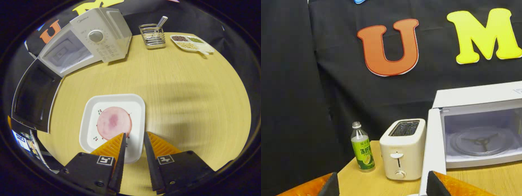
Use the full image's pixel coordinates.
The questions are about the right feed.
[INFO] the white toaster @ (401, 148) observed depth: 46.6 cm
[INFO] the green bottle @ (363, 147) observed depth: 55.3 cm
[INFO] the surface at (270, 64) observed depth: 65.9 cm
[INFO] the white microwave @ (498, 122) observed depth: 61.7 cm
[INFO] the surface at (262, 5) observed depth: 58.3 cm
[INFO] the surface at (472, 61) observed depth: 75.9 cm
